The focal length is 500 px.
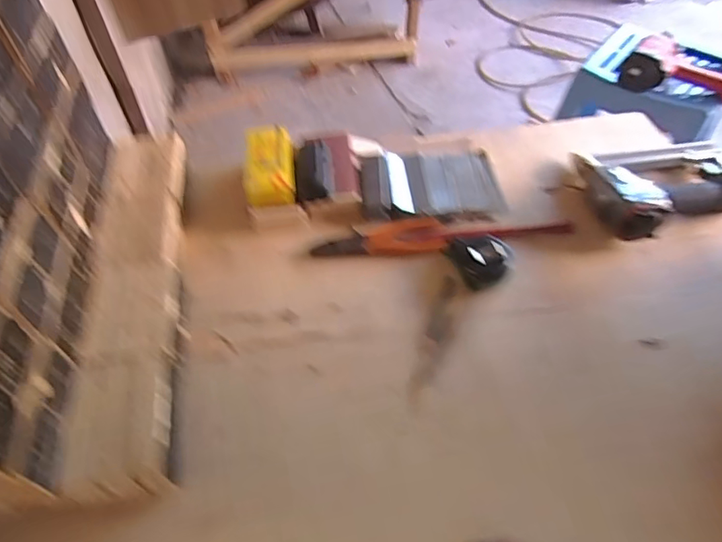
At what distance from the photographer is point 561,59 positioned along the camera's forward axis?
1.92m

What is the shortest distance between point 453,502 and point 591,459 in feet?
0.47

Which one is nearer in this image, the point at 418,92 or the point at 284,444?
the point at 284,444

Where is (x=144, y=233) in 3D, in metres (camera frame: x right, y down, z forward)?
(-0.264, -0.046, 0.602)

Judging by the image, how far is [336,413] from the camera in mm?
528

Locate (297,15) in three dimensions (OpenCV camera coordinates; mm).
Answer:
(-242, -958, 1892)

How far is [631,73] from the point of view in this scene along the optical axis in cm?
106.9

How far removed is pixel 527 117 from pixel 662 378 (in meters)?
1.39

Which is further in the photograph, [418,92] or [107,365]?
[418,92]

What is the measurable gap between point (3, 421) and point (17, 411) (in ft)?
0.06

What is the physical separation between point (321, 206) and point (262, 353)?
0.703 feet

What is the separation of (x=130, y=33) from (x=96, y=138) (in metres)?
0.34

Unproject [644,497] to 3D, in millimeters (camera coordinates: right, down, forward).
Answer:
(254, 204, 461)

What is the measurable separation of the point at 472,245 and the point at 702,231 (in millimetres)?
306

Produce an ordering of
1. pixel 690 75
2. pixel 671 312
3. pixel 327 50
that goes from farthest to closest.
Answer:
pixel 327 50
pixel 690 75
pixel 671 312

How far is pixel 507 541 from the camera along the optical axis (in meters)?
0.43

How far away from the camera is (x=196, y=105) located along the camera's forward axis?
5.727 ft

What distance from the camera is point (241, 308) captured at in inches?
23.71

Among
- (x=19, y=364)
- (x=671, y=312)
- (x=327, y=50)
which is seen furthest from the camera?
(x=327, y=50)

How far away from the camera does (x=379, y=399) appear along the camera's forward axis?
539mm

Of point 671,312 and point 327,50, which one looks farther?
point 327,50

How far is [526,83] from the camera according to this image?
184.5cm

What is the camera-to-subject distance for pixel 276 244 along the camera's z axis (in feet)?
2.19
